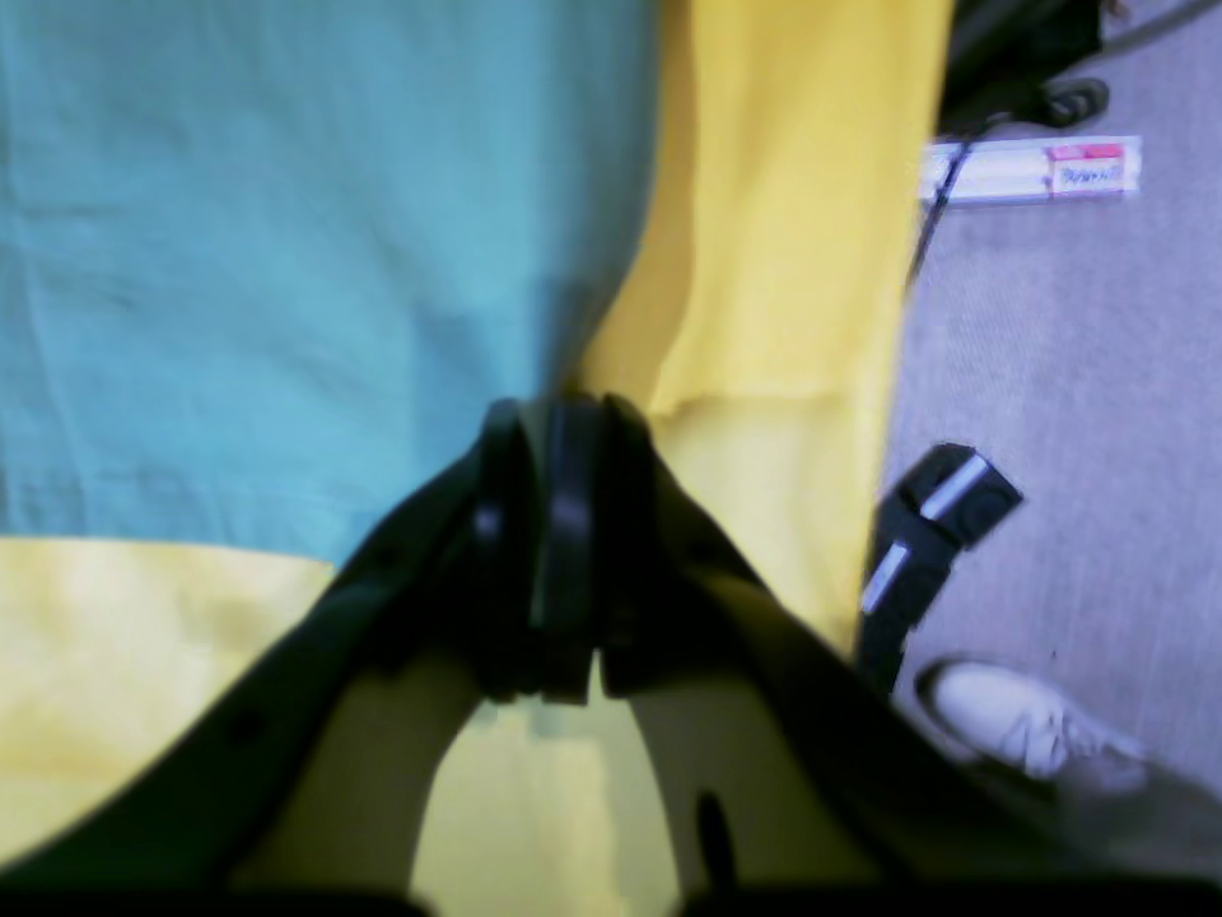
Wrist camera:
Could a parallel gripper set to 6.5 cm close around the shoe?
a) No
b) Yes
a
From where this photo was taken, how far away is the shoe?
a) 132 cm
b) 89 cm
b
